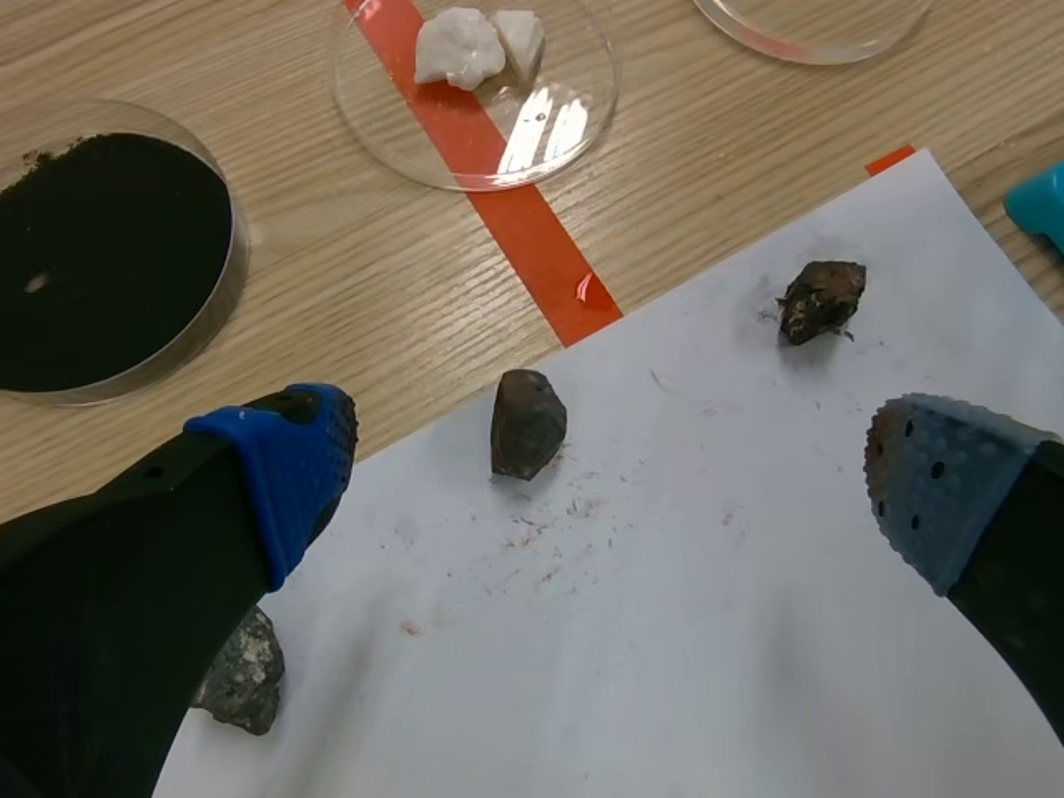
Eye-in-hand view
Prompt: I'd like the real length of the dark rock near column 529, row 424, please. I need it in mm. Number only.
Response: 28

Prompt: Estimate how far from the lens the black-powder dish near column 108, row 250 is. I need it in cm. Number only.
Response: 18.5

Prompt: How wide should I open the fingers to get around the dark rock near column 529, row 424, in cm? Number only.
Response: 1.8

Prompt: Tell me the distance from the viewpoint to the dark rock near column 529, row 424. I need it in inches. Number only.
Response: 6.3

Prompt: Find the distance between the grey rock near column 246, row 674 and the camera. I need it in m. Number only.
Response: 0.143

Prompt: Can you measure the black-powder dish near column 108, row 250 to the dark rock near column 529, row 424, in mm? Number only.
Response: 132

